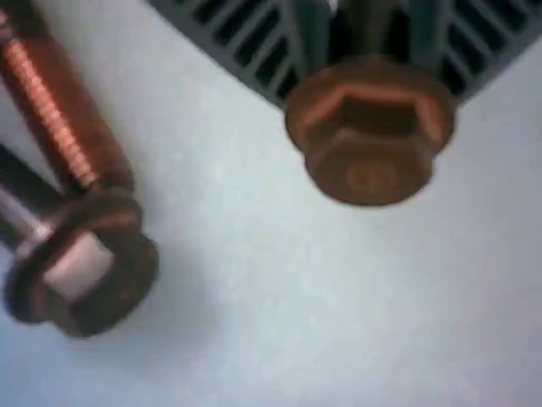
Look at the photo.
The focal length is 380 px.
From this vantage point, how far off is the surface at 128,81, in cm?
14 cm

